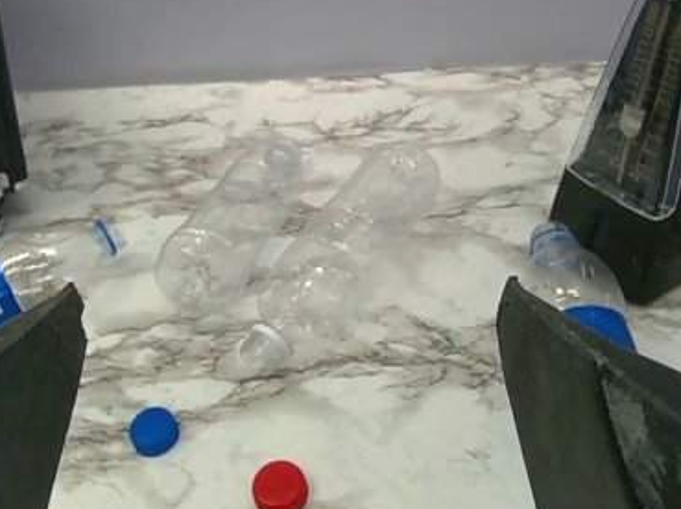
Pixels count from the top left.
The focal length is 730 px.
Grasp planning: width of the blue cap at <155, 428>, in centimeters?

Something like 3.0 cm.

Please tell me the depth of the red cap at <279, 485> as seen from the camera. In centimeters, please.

I'd estimate 41.3 cm.

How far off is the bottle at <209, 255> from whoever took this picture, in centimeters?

It's about 51.1 cm away.

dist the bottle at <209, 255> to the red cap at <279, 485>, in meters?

I'd say 0.169 m.

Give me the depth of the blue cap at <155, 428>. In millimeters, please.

Estimated at 456 mm.

